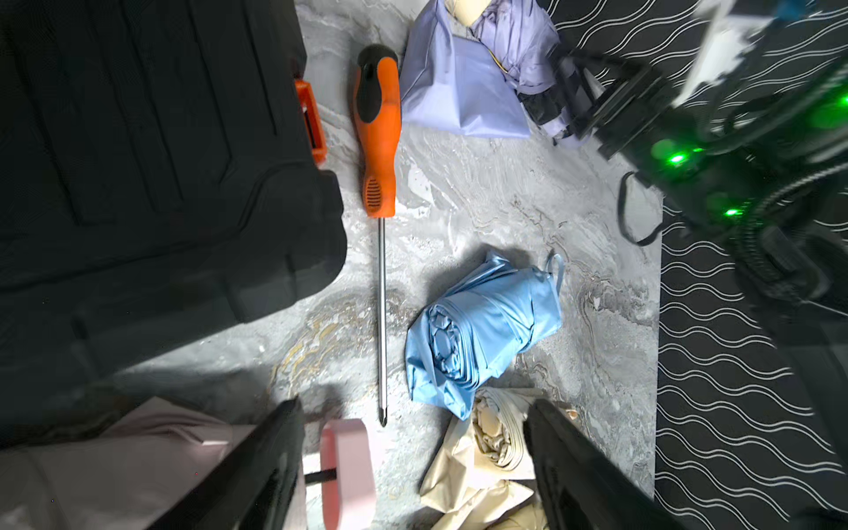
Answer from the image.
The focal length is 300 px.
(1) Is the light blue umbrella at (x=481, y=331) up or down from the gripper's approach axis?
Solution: Down.
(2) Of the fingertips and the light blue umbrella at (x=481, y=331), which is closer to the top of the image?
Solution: The light blue umbrella at (x=481, y=331).
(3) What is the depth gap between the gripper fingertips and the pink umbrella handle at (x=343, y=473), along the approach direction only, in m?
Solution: 0.034m.
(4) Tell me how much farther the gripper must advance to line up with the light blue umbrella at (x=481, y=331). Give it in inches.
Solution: 4.7in.
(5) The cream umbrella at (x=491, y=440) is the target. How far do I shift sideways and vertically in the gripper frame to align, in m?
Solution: 0.064m right, then 0.163m down.
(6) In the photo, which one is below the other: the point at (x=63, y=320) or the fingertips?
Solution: The fingertips.
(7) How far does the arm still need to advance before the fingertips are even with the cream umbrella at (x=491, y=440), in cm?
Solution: 9.6cm.
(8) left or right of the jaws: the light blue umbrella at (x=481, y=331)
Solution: Right.
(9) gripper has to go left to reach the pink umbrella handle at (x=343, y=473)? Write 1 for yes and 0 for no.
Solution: 1
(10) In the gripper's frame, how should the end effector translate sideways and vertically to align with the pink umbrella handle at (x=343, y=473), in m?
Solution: 0.042m left, then 0.093m down.
